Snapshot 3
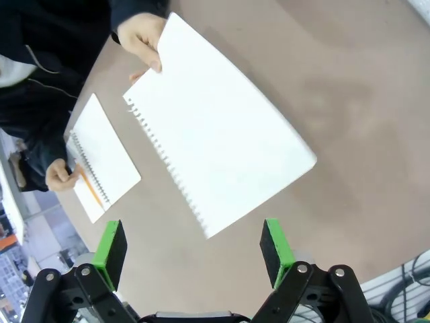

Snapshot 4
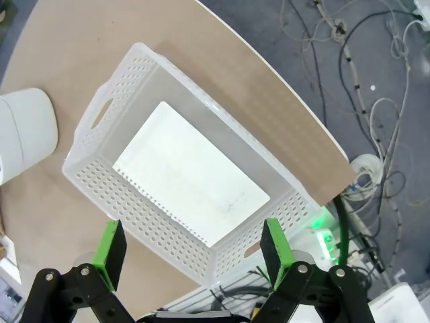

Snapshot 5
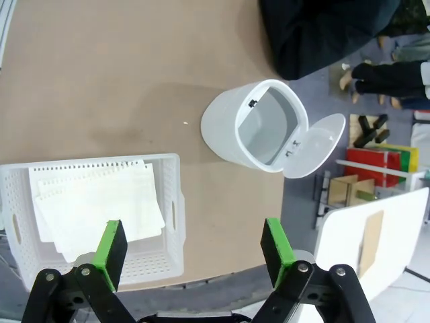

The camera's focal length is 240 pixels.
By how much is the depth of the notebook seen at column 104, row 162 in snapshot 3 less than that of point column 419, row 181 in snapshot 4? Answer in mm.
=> 625
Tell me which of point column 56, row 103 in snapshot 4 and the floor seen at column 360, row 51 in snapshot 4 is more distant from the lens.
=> floor seen at column 360, row 51 in snapshot 4
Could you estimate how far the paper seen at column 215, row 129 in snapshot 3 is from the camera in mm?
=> 241
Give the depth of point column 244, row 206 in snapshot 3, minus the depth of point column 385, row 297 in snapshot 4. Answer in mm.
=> -260
